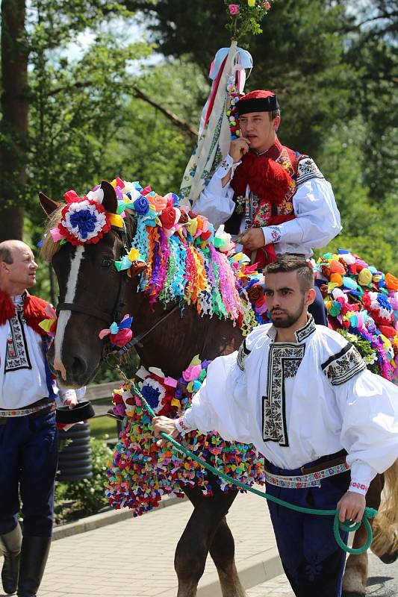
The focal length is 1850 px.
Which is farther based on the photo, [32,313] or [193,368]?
[32,313]

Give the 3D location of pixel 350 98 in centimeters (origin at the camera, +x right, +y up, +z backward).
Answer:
(338, 445, -4119)

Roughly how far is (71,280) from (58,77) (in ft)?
50.6

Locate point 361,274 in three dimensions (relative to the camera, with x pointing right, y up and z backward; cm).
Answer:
(114, 16, -1296)

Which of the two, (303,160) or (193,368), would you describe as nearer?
(193,368)

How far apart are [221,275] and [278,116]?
1.79 metres

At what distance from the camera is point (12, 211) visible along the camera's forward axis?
2439 centimetres

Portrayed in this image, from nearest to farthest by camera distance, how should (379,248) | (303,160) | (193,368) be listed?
(193,368) < (303,160) < (379,248)

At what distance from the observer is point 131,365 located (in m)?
10.7

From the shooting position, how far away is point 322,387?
25.4 ft

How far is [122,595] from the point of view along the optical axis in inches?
473

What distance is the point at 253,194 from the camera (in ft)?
38.3

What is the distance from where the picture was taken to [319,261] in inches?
513

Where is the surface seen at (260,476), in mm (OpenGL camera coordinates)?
(333, -969, -10055)

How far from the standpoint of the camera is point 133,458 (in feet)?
33.0

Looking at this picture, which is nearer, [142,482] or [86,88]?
[142,482]

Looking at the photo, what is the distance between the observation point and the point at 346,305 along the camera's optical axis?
1187 centimetres

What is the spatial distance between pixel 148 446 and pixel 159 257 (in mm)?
1021

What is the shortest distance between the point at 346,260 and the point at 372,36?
2900 centimetres

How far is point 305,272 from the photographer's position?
8.05 meters

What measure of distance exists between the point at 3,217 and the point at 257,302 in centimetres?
1407

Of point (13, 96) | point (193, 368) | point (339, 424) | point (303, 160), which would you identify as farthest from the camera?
point (13, 96)

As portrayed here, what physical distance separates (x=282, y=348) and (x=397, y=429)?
75 centimetres
